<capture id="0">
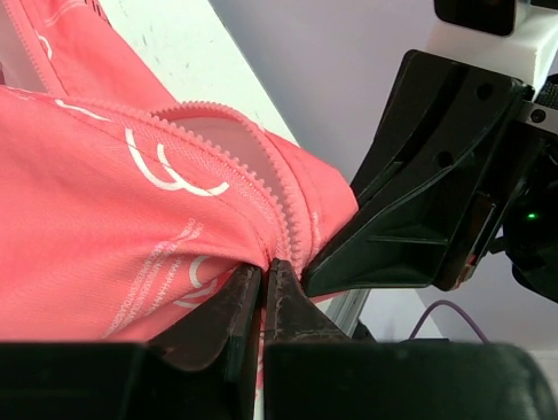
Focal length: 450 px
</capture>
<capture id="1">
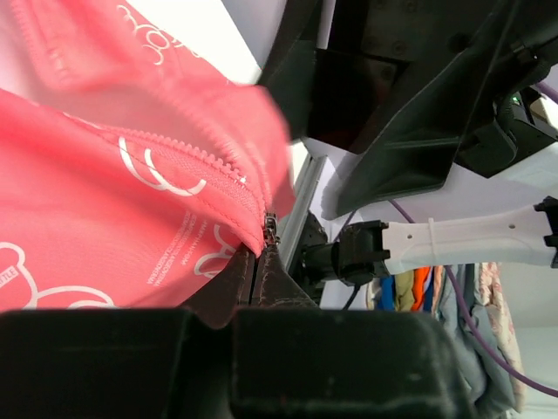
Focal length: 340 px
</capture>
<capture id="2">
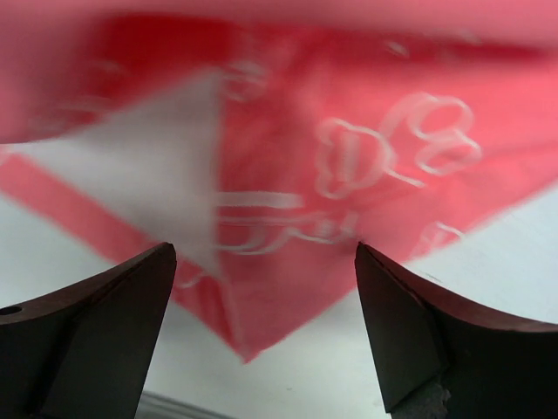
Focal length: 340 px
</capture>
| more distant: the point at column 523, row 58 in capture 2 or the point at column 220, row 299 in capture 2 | The point at column 220, row 299 in capture 2. |
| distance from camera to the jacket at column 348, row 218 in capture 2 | 17.3 centimetres. |
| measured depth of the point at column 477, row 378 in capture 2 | 6.1 centimetres. |
